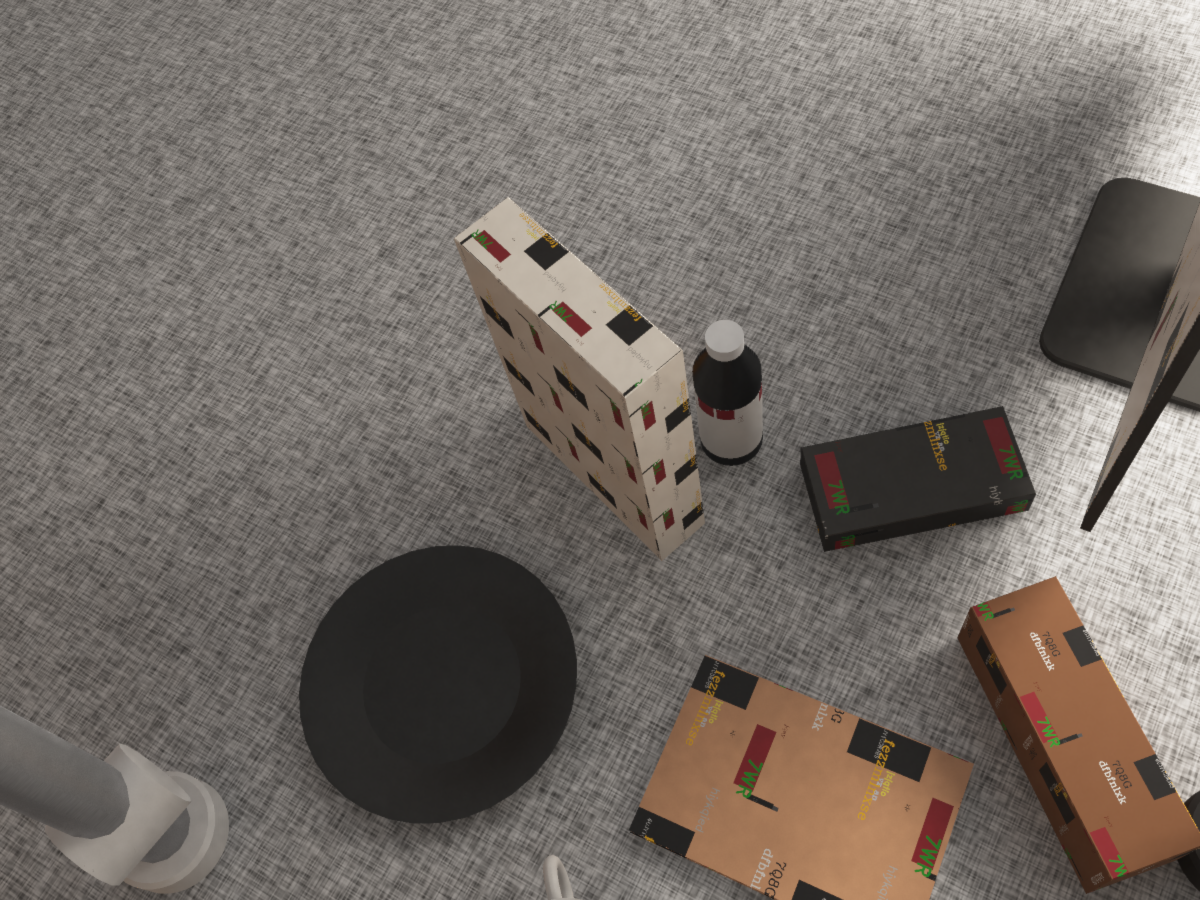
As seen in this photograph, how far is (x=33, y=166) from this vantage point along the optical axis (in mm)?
1338

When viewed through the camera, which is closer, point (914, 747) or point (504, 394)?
point (914, 747)

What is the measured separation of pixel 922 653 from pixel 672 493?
0.793ft

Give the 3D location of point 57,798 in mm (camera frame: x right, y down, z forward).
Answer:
(-363, 233, 796)

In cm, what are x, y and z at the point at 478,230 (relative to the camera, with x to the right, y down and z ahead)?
(-8.7, -15.7, 84.9)

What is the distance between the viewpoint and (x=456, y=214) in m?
1.227

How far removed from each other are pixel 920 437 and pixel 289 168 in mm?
730

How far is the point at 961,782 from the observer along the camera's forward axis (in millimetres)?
899

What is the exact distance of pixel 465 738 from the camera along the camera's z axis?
97.1cm

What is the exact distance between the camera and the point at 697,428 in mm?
1078

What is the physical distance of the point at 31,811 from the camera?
79.2 centimetres

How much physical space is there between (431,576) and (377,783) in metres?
0.179

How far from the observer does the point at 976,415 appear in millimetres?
1009

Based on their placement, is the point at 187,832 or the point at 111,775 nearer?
the point at 111,775

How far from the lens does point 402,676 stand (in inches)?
39.46

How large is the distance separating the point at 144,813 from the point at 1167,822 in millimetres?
717

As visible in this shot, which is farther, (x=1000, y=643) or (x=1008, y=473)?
(x=1008, y=473)

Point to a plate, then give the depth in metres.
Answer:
[438, 684], 0.995 metres
